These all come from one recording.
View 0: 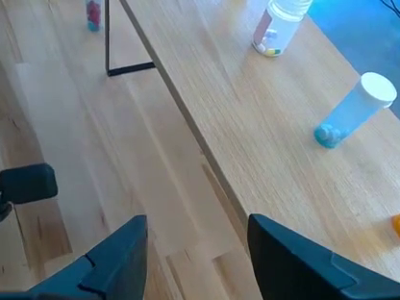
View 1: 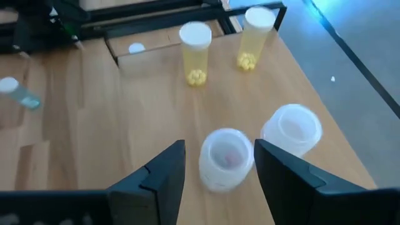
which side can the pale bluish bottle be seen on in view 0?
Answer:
right
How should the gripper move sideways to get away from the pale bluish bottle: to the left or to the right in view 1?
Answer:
right
